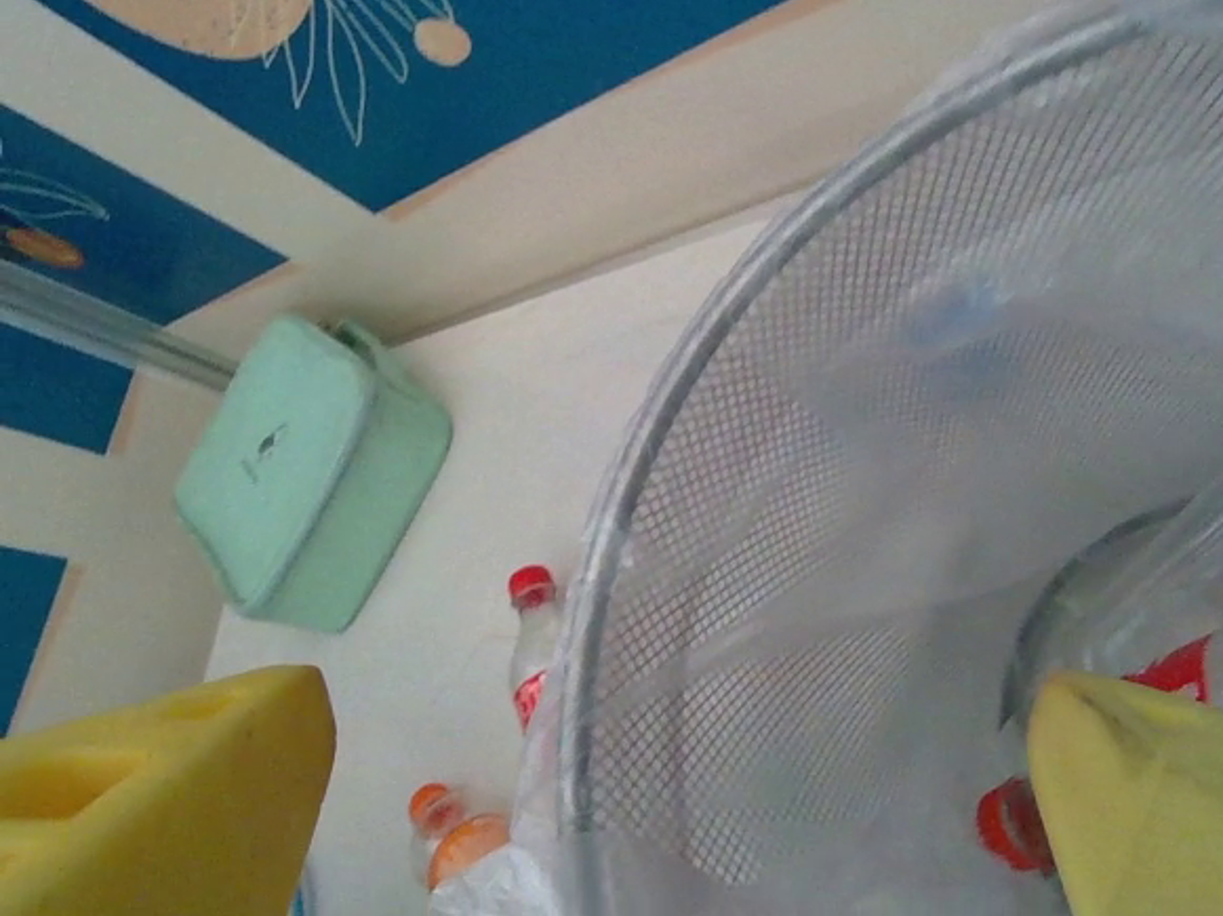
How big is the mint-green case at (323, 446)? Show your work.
Physical size ≈ 24.5 cm
Edges: (236, 606), (379, 344)
Size in the image = √((379 − 236)² + (606 − 344)²) = 298 px
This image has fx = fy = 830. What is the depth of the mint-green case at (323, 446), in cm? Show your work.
Distance = focal length × physical size / size in the image = 830 × 24.5 / 298 = 68.2 cm
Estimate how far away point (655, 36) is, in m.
0.495
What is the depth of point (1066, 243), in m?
0.203
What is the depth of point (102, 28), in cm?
51.3
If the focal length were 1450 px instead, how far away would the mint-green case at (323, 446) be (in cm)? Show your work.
Distance = focal length × physical size / size in the image = 1450 × 24.5 / 298 = 119.2 cm
